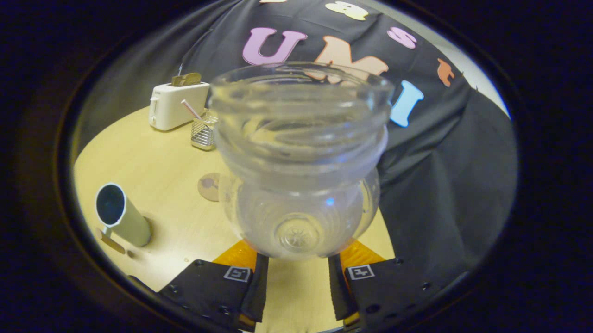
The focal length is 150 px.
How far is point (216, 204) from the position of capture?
0.274 meters

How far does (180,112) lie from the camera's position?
0.357 meters

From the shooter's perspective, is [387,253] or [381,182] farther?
[381,182]

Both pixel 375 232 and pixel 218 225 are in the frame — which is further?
pixel 375 232

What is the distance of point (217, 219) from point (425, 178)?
1062mm

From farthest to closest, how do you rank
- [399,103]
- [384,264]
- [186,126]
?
[399,103]
[186,126]
[384,264]

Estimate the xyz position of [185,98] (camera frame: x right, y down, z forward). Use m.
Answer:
(-0.366, -0.271, 0.322)

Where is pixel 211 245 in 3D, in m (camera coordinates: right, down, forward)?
(-0.155, 0.148, 0.205)

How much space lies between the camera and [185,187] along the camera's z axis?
10.40 inches

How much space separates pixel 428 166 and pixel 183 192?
117.7 cm

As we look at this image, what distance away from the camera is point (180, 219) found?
0.684 ft

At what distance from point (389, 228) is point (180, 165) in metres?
1.152

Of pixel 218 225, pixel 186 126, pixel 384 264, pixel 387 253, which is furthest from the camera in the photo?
pixel 186 126

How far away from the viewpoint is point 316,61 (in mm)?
514

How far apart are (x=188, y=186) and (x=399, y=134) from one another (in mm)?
952

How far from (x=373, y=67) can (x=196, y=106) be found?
2.630 feet

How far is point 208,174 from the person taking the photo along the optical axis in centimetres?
31.6

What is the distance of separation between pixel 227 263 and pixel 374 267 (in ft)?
0.324

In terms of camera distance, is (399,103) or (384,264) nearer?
(384,264)

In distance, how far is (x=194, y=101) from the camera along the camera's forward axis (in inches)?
14.77

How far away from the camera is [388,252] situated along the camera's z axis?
34.7cm

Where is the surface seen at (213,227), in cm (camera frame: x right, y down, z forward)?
(-16.1, 11.9, 23.4)

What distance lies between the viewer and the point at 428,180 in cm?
69.1
